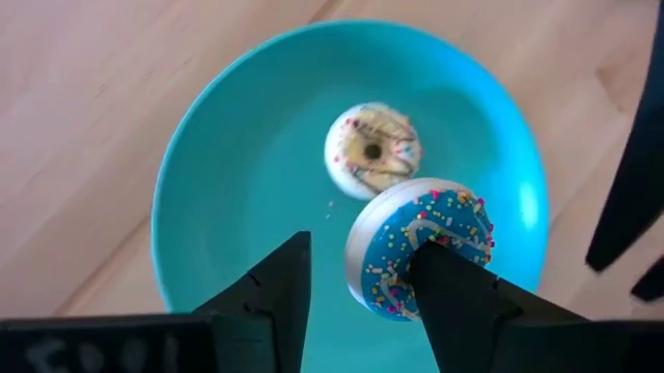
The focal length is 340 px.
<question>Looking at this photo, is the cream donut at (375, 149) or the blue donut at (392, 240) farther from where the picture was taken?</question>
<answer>Looks like the cream donut.</answer>
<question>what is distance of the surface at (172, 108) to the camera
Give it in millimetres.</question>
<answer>Roughly 166 millimetres.</answer>
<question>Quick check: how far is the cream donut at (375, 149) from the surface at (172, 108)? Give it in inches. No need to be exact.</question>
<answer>Somewhere around 4 inches.</answer>
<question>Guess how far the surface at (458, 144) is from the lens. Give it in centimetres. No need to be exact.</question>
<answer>19 centimetres.</answer>
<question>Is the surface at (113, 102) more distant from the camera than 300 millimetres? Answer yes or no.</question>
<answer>no</answer>
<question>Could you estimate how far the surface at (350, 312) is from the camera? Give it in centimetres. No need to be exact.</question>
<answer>The camera is 19 centimetres from the surface at (350, 312).</answer>
